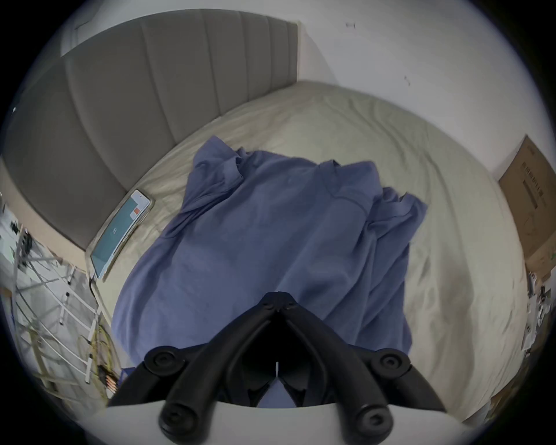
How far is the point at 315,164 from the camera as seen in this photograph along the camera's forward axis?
0.24m

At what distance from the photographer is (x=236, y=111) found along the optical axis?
0.39 metres

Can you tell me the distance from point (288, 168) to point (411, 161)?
287 mm

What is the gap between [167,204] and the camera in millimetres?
208

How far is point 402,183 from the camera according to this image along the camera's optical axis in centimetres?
22.9

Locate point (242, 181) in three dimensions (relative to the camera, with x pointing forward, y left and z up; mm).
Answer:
(222, 50, 58)

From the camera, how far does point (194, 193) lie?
8.06 inches

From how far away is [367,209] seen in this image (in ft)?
0.56

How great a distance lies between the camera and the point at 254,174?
22.9 centimetres

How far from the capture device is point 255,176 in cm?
22.7

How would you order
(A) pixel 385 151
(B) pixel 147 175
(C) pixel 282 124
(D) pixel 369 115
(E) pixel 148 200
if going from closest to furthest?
(E) pixel 148 200 → (B) pixel 147 175 → (A) pixel 385 151 → (C) pixel 282 124 → (D) pixel 369 115

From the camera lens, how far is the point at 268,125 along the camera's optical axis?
32.4cm

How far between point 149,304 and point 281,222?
0.610 feet

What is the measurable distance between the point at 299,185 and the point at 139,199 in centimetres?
25.9

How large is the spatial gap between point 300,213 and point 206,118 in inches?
14.43

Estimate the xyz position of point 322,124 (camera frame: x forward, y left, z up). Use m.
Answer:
(0.326, -0.101, 0.226)

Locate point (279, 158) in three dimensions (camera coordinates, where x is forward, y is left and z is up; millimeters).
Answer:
(245, -2, 102)

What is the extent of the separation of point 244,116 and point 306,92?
334 mm

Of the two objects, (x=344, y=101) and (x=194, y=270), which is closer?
(x=194, y=270)

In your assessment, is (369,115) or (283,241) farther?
(369,115)

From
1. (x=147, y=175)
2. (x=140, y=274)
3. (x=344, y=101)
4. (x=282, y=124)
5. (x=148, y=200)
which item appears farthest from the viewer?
(x=344, y=101)

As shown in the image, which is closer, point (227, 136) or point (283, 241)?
point (283, 241)

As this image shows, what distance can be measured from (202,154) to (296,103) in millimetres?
349
